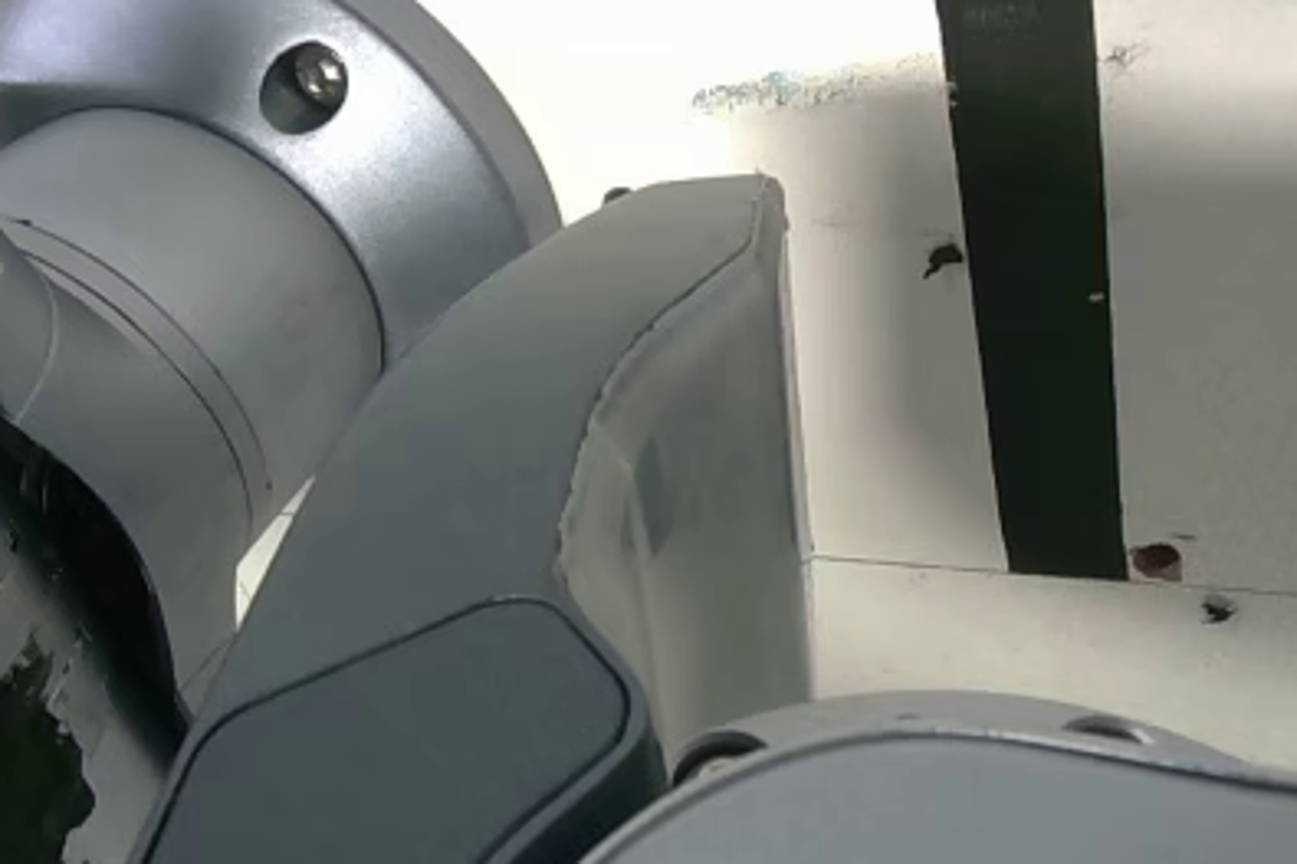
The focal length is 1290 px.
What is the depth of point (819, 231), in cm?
19.3
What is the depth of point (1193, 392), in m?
0.191
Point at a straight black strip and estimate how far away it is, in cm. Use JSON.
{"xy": [1012, 80], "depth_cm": 17.0}
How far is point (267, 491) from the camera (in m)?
0.176
